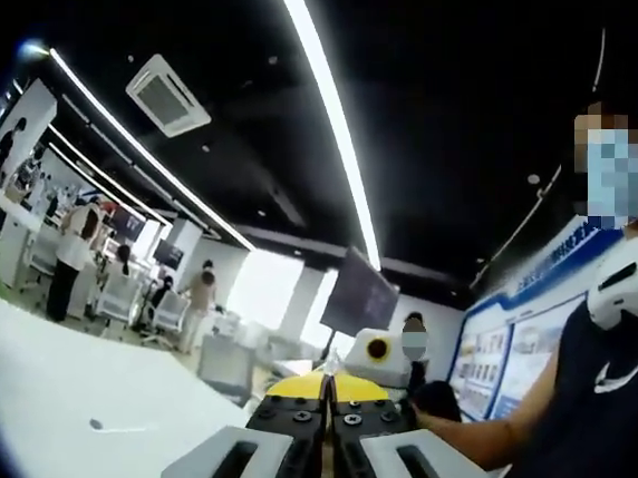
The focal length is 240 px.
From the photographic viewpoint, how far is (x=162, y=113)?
1738 mm

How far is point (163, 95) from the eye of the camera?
4.930ft

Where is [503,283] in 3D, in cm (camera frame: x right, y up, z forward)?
(239.9, -51.3, 234.1)

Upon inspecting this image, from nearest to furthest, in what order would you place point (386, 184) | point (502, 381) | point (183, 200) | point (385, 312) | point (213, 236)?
point (385, 312)
point (502, 381)
point (386, 184)
point (183, 200)
point (213, 236)

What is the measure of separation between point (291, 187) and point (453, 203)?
2037 millimetres

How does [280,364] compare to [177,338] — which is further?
[177,338]

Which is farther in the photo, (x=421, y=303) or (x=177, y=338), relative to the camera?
(x=421, y=303)

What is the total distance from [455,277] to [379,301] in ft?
9.877

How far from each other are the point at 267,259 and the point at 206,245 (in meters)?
2.238

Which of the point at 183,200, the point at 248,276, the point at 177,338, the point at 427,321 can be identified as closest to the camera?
the point at 177,338

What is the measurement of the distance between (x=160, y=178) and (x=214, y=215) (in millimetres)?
1655

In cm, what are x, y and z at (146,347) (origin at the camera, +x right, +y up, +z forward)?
(-229.6, -133.1, 223.9)

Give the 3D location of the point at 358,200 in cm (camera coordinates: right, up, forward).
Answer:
(37.9, 38.0, 224.2)

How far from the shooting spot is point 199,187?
13.000 feet

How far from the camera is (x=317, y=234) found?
14.000 ft

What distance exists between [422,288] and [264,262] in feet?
12.381

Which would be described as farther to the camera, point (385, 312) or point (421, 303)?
point (421, 303)

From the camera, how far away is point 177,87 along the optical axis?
4.665ft

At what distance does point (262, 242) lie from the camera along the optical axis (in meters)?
5.738

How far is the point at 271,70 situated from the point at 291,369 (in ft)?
8.779

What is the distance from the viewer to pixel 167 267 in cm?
343.9

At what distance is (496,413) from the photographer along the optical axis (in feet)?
3.790

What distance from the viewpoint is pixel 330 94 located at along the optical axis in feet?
4.203
